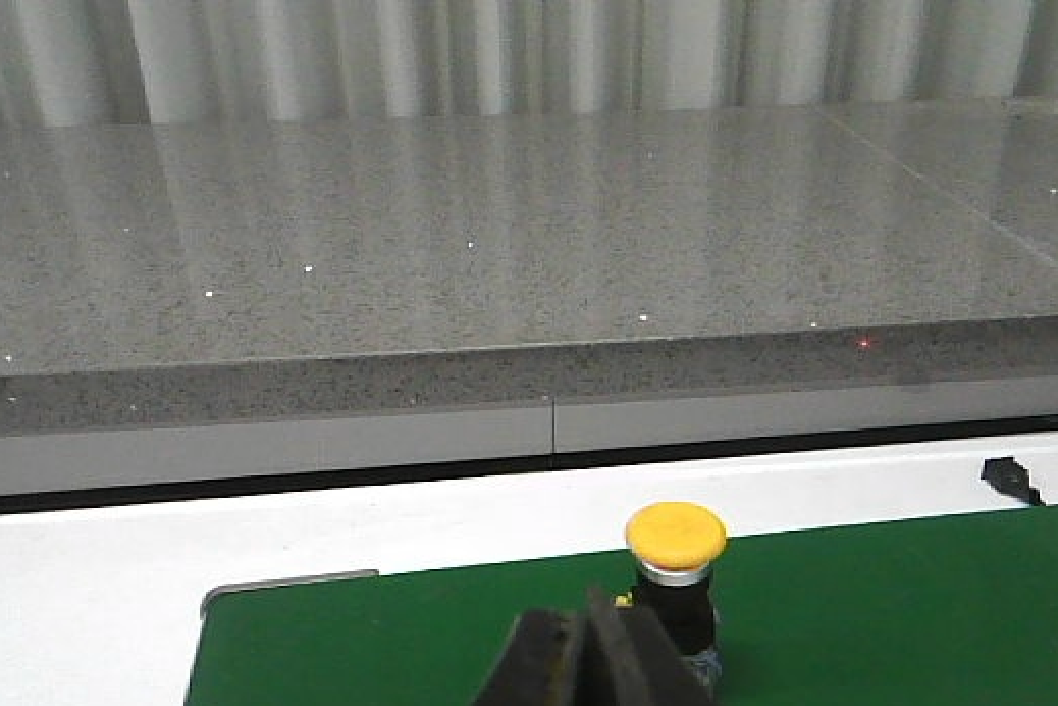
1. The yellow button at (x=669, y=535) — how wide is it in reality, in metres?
0.035 m
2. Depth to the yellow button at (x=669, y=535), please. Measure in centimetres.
36.1 cm
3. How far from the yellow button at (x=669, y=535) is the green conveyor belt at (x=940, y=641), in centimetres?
14.7 cm
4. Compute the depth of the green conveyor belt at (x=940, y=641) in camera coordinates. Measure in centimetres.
42.7 cm
